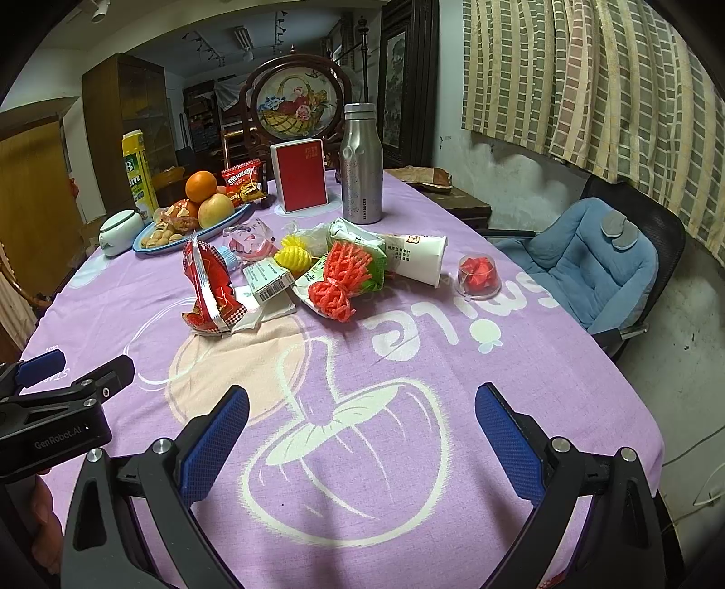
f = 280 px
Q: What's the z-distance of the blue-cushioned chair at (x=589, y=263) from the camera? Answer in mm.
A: Approximately 616mm.
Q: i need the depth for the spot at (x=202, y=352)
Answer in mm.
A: Approximately 260mm.
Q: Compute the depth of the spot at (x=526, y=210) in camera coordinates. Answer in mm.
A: Approximately 1078mm.
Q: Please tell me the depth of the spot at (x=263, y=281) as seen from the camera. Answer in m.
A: Approximately 0.283m.
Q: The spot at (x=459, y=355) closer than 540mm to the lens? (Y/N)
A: Y.
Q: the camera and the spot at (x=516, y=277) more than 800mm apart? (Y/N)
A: N.
